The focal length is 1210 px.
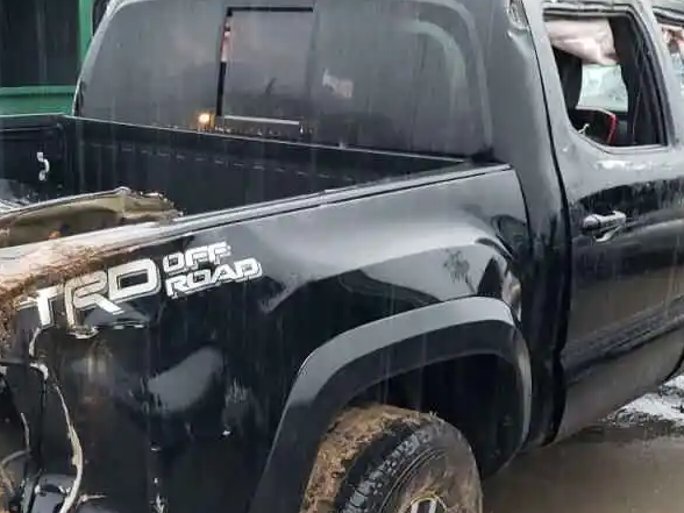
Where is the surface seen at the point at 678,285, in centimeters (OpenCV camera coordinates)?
(113, 10, 418)

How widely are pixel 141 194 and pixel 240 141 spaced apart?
38cm

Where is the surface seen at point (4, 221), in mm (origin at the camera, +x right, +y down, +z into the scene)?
(-820, -86, 2884)

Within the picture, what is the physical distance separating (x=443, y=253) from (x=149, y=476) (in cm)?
110

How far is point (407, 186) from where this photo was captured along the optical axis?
9.87 feet

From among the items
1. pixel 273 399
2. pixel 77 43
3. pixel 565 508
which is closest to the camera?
pixel 273 399

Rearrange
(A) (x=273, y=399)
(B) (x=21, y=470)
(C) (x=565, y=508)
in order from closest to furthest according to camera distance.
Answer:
(B) (x=21, y=470), (A) (x=273, y=399), (C) (x=565, y=508)

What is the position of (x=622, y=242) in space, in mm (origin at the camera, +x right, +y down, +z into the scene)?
(851, -39, 3784)

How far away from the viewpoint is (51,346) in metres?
2.06

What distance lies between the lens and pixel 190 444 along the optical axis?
232 centimetres

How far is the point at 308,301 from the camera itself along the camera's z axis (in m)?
2.61

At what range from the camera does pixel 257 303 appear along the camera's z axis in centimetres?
248

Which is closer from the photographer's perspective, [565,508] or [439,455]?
[439,455]

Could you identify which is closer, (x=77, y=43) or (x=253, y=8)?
(x=253, y=8)

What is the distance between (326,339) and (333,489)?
1.17 feet

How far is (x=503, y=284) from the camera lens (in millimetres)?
3249

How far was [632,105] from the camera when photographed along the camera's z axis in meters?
4.23

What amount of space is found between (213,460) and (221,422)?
76mm

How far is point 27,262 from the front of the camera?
207cm

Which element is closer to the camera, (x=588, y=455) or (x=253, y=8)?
(x=253, y=8)

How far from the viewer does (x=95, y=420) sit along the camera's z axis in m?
2.13

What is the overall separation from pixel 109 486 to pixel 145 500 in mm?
98

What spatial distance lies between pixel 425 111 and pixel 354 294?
39.4 inches
